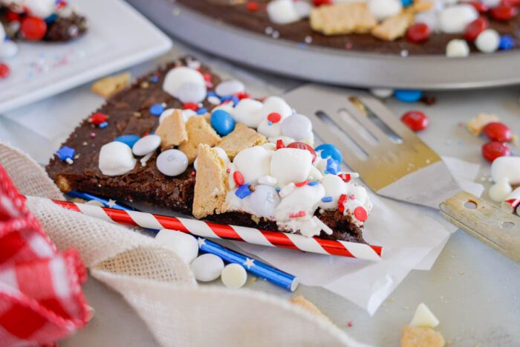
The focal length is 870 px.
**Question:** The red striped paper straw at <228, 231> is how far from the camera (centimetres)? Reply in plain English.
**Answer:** The red striped paper straw at <228, 231> sits about 38 cm away.

